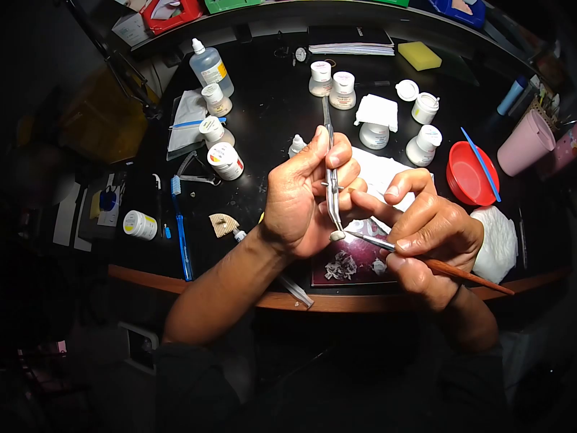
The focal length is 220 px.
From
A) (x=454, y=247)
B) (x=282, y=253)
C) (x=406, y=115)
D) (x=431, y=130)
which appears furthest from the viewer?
(x=406, y=115)

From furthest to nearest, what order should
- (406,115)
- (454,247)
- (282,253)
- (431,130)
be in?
(406,115) > (431,130) > (282,253) > (454,247)

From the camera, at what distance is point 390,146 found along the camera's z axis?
0.33 metres

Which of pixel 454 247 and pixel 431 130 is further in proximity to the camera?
pixel 431 130

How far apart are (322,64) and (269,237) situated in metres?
0.34

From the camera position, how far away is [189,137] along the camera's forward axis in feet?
1.26

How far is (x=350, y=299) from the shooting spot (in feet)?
0.90

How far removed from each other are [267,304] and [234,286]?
0.278 feet

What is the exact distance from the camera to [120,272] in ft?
1.13

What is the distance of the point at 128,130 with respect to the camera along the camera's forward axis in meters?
0.53

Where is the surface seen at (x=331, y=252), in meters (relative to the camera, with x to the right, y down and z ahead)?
(0.058, 0.048, 0.291)

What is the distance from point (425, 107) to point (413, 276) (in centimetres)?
33.9

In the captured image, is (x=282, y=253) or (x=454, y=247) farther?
(x=282, y=253)

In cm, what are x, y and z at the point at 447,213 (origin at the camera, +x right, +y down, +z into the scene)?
(10.5, -0.3, 11.9)

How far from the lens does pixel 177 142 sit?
0.39 meters

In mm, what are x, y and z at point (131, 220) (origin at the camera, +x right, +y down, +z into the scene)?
(-260, 5, 300)

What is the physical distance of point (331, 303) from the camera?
27.6 cm

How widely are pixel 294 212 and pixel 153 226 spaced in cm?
28.8

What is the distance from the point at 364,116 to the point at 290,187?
7.70 inches

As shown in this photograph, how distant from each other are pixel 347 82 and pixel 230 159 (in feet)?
0.77

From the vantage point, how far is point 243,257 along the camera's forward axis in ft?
0.71

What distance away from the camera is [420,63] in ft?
1.18

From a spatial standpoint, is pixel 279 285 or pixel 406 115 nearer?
pixel 279 285
